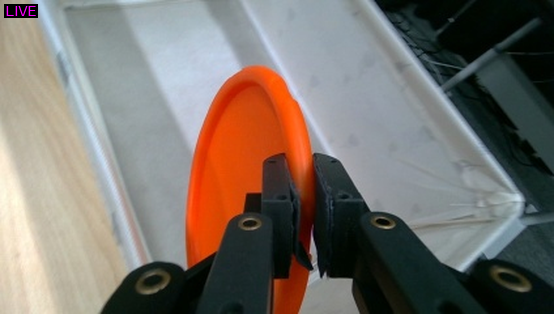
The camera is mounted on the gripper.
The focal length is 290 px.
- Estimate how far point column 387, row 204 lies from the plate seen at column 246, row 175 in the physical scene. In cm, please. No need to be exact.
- The real-world distance between the plate seen at column 246, row 175 and point column 387, row 204 is approximately 23 centimetres.
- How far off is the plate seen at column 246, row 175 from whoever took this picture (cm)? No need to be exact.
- Measured from the camera, the plate seen at column 246, row 175 is 19 centimetres away.
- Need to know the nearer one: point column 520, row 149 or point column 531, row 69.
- Comparing point column 520, row 149 and point column 531, row 69, the smaller distance from the camera belongs to point column 531, row 69.
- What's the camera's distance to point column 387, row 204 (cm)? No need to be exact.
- Point column 387, row 204 has a depth from the camera of 36 centimetres.
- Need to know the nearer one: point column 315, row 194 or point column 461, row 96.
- Of point column 315, row 194 and point column 461, row 96, the shallower in depth is point column 315, row 194.
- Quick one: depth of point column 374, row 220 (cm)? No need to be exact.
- Relative to the camera, point column 374, row 220 sits at a depth of 7 centimetres.
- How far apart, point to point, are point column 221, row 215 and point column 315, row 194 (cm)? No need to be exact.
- The distance separating point column 221, row 215 and point column 315, row 194 is roughly 14 centimetres.
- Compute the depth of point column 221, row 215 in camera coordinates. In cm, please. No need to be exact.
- In this image, the depth of point column 221, row 215 is roughly 22 centimetres.
